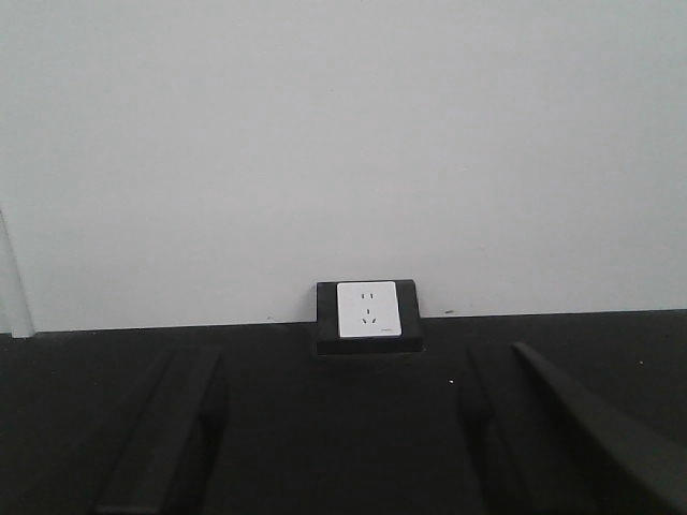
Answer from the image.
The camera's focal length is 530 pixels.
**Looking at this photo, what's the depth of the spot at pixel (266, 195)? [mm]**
735 mm

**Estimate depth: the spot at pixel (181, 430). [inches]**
3.5 in

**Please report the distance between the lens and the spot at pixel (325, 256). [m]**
0.776 m

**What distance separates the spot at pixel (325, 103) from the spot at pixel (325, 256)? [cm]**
22.0 cm

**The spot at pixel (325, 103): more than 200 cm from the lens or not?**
no

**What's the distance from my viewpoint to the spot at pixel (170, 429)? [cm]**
8.8 cm

